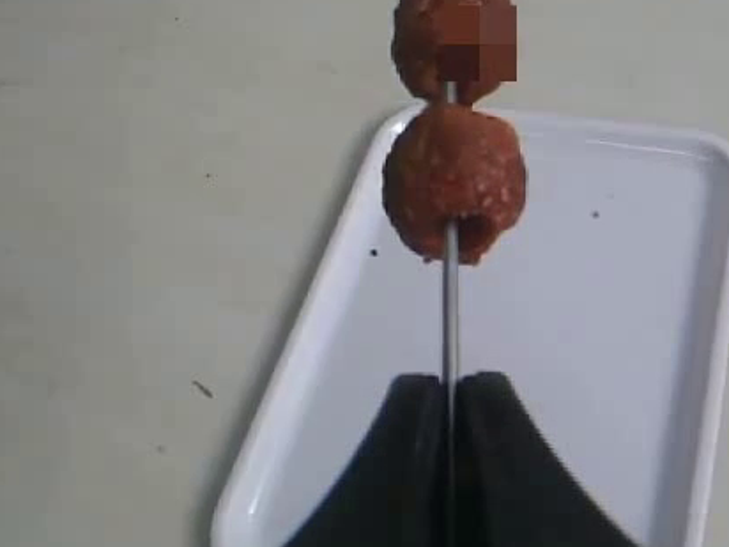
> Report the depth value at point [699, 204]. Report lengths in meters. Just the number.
0.402
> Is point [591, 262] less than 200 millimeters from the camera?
nope
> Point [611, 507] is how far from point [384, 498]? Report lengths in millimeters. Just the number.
287
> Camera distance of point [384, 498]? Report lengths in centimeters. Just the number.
8.7
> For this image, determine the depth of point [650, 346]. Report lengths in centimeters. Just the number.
37.6
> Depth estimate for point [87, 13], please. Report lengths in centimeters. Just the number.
60.3
